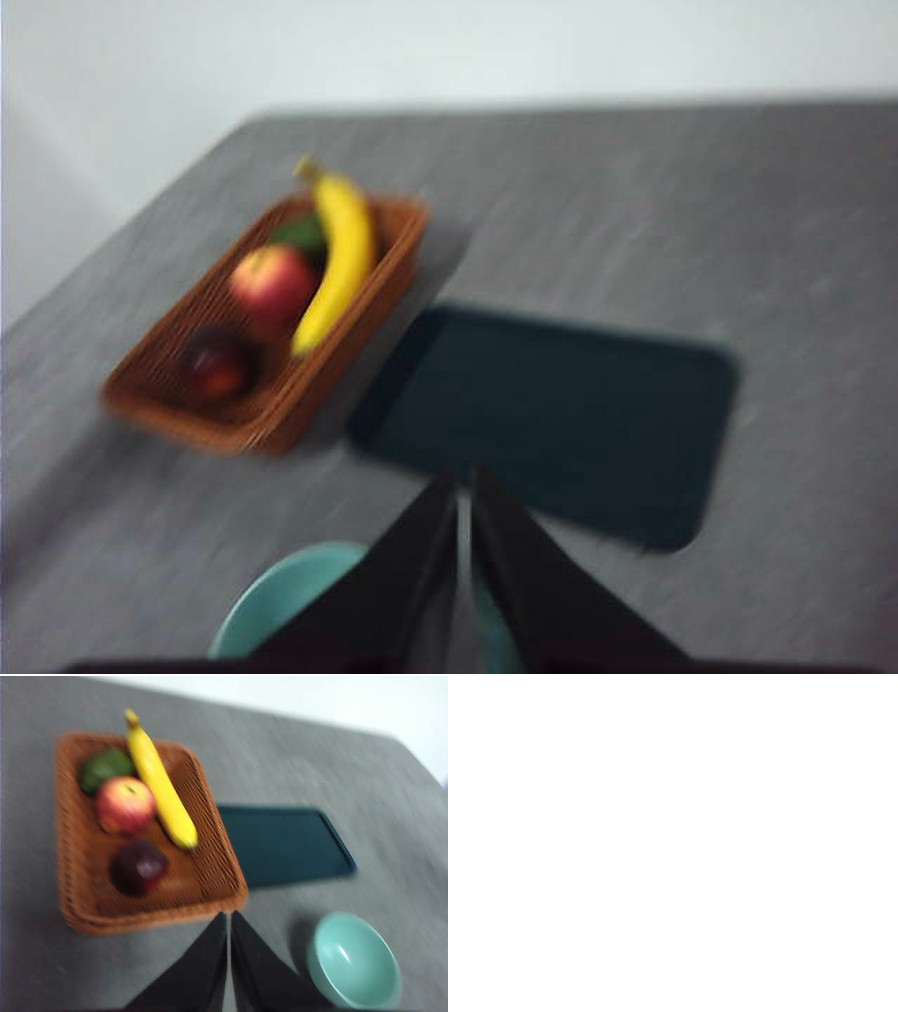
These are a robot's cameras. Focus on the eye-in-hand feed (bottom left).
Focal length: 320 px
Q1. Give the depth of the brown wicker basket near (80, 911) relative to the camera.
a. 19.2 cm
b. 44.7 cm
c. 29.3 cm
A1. c

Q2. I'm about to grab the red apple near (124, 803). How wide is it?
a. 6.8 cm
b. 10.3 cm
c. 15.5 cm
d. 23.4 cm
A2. a

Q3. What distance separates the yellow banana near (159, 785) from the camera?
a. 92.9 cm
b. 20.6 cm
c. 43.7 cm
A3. c

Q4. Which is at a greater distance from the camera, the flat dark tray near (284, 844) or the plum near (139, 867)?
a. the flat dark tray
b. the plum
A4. a

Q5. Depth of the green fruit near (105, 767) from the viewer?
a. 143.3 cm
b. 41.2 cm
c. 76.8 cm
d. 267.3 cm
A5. b

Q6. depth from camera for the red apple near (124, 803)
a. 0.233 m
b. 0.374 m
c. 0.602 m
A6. b

